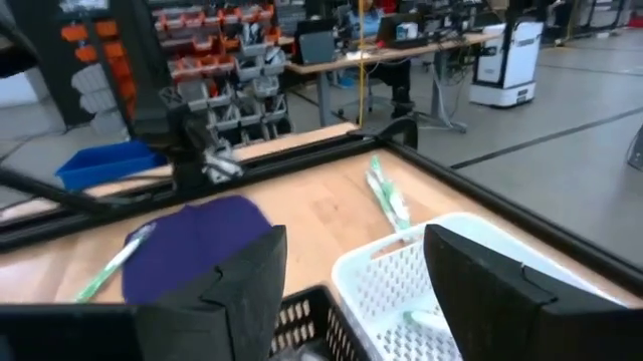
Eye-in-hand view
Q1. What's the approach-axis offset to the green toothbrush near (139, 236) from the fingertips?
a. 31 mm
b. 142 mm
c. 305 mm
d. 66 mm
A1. c

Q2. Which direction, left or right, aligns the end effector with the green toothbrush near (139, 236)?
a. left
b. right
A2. a

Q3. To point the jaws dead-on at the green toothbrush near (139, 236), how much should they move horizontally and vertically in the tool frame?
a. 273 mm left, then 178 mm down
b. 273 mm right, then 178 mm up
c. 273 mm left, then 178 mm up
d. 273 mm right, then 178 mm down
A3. a

